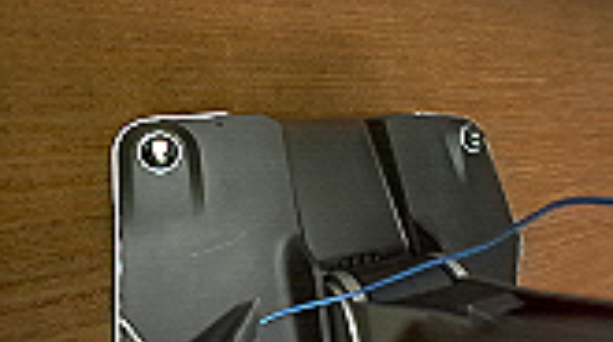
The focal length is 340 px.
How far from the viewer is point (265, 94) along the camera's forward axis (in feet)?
2.243

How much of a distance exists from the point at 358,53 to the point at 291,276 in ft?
1.890

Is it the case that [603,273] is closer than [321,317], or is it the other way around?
[321,317]

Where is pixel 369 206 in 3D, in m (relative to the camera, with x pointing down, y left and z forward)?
(0.058, -0.104, 0.554)

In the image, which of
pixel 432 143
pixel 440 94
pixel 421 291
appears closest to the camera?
pixel 421 291

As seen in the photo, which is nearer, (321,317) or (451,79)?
(321,317)

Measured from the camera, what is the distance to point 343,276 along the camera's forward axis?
39.7 cm

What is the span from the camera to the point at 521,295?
1.043ft

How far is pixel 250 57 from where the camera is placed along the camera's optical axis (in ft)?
2.500

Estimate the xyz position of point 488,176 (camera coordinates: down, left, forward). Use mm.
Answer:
(11, -343, 633)

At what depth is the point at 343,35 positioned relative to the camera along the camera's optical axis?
834mm

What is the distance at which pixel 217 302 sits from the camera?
411 mm

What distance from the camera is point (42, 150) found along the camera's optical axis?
0.475 metres

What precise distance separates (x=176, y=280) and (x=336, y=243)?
22.6 centimetres

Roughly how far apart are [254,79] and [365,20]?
1.221 feet

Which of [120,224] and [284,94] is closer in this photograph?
[120,224]

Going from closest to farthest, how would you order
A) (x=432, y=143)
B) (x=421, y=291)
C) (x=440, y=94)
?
(x=421, y=291)
(x=432, y=143)
(x=440, y=94)

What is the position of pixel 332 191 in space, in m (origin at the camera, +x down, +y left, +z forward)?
(0.033, -0.042, 0.542)

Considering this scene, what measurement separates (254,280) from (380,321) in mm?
166

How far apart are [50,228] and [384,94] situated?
2.088 feet

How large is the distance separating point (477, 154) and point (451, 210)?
0.141m

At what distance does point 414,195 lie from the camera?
553 mm

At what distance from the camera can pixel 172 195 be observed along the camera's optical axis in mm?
428
